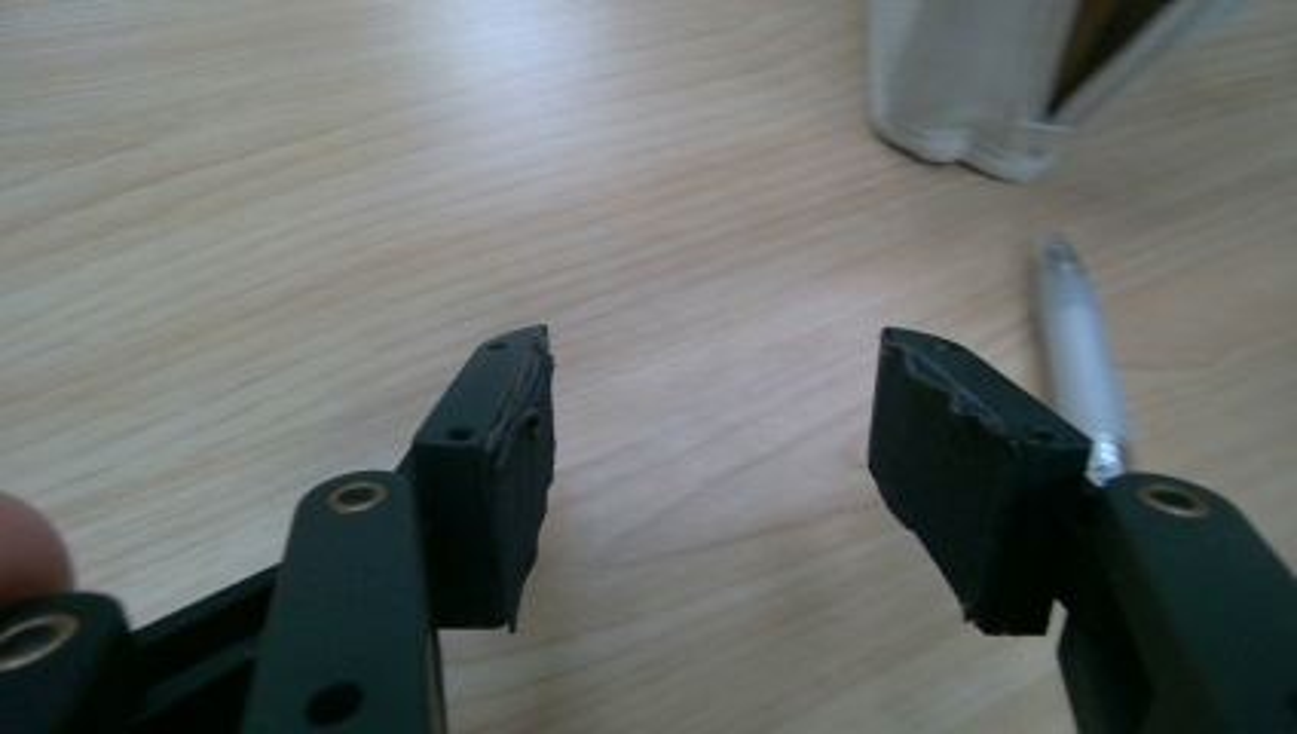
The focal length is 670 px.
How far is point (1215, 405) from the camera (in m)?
0.141
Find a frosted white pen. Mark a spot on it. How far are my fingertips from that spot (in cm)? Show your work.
Where the fingertips would meet: at (705, 411), depth ≈ 11.4 cm
Frosted white pen: at (1087, 399), depth ≈ 12.9 cm
Ahead = object depth - fingertip depth = 12.9 - 11.4 = 1.5 cm
Right of the fingertips ≈ 7.6 cm
Down from the fingertips ≈ -0.1 cm
Distance = √(ahead² + right² + down²) = √(1.5² + 7.6² + (-0.1)²) = 7.7 cm
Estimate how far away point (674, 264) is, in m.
0.148
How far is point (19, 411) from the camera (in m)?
0.121
